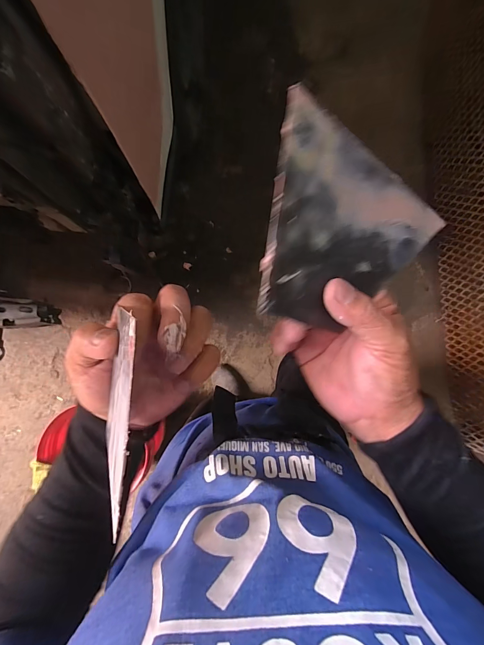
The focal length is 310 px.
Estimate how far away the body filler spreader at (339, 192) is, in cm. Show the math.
Opposite edges: (287, 90), (437, 234)
Real span ~ 12.2 cm
Span in the image = sqrt((437 - 287)**2 + (234 - 90)**2) = 208 px
Distance from the camera = focal length * real span / span in the image = 310 * 12.2 / 208 = 18.2 cm
